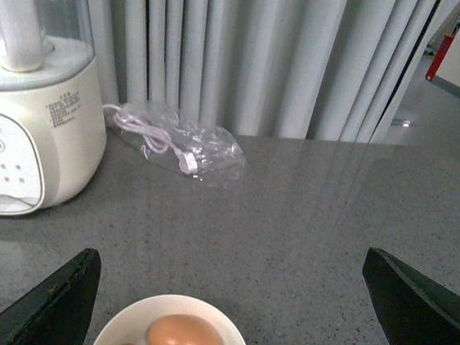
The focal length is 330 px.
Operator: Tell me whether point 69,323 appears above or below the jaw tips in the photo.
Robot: Point 69,323 appears below the jaw tips in the photo.
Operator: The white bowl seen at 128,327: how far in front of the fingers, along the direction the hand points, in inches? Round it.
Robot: Roughly 4 in ahead of the tips.
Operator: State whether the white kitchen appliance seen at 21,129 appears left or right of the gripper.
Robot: Should be left.
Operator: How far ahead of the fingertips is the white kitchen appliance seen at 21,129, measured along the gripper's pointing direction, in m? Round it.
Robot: 0.22 m forward.
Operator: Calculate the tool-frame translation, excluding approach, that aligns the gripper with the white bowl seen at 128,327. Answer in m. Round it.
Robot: You'd move 0.06 m to the left and 0.16 m down.
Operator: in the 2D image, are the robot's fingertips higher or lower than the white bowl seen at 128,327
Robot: In the 2D image, the robot's fingertips appear higher than the white bowl seen at 128,327.
